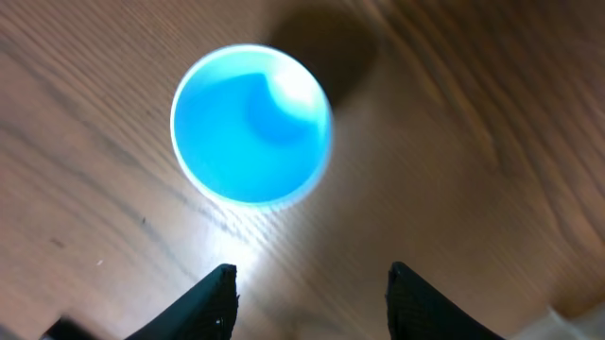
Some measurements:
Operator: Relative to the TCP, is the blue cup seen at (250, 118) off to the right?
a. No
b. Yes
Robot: a
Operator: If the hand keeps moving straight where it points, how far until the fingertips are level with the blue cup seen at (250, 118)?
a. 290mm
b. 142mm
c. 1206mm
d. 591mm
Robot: b
